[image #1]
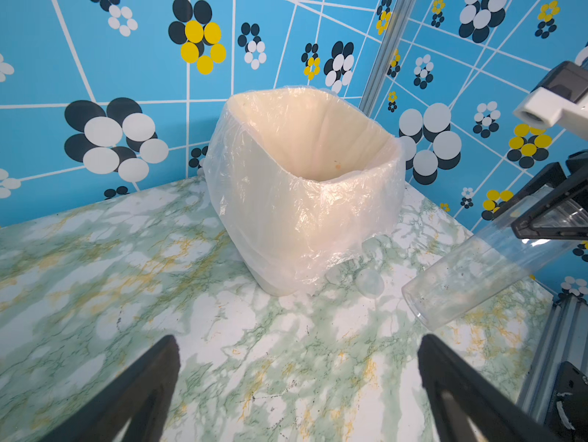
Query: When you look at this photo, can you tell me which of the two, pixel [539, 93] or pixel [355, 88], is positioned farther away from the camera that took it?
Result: It's pixel [355, 88].
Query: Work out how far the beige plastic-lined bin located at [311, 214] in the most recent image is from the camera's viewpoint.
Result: It's roughly 0.251 metres from the lens.
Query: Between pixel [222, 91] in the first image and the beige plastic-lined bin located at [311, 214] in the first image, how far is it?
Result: Estimated: 0.428 metres.
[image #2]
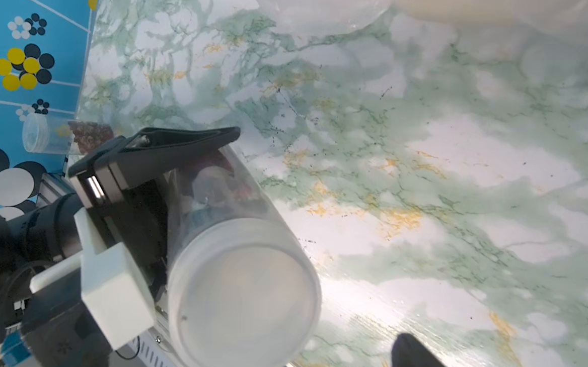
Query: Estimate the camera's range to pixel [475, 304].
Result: I'd estimate 0.305 metres.
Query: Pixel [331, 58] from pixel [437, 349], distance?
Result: Best guess: 0.266 metres.
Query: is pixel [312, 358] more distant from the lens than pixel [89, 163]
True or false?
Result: True
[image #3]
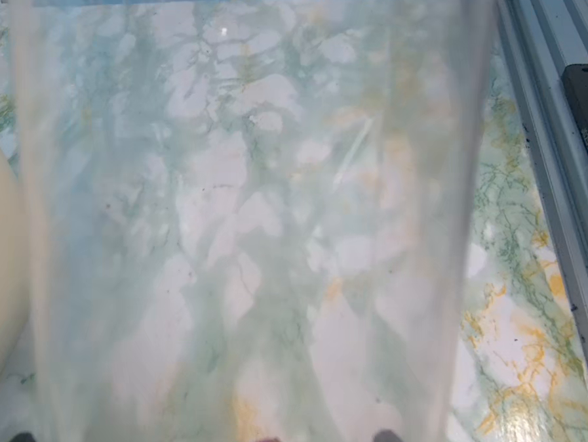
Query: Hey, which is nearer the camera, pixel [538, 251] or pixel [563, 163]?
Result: Pixel [538, 251] is nearer the lens.
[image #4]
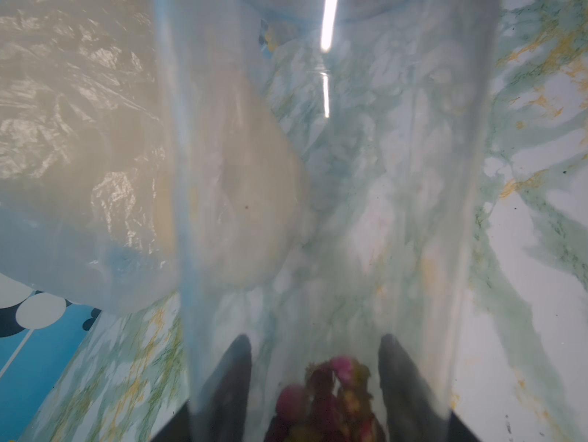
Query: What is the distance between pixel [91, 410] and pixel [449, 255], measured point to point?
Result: About 0.492 metres.
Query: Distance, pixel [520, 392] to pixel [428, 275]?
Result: Roughly 0.089 metres.
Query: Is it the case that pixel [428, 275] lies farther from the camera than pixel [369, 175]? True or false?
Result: False
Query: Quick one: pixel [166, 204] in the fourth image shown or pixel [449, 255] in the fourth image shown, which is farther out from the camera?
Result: My answer is pixel [449, 255] in the fourth image shown.
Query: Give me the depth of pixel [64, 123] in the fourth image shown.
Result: Approximately 0.115 metres.
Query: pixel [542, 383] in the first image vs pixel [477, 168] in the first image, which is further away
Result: It's pixel [477, 168] in the first image.
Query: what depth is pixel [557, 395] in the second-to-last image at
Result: 0.284 metres or so.
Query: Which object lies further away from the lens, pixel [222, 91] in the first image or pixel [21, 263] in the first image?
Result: Pixel [222, 91] in the first image.
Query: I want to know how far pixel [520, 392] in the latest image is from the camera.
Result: Somewhere near 0.157 metres.
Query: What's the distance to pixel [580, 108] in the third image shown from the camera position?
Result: About 0.424 metres from the camera.
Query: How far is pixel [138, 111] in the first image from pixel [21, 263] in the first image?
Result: I'd say 0.299 metres.
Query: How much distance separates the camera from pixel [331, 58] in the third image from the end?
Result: I'd estimate 0.355 metres.
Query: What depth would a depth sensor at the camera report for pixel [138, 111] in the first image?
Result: Roughly 0.464 metres.
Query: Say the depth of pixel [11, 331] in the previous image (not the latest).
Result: Estimated at 0.269 metres.
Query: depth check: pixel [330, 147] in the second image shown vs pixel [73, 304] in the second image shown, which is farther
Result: Probably pixel [330, 147] in the second image shown.
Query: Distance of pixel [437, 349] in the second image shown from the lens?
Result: Depth: 0.317 metres.
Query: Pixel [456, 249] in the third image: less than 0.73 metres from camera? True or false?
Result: True
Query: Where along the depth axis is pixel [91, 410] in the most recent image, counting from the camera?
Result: It's roughly 0.372 metres from the lens.
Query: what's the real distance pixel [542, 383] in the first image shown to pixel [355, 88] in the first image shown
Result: Just about 0.798 metres.
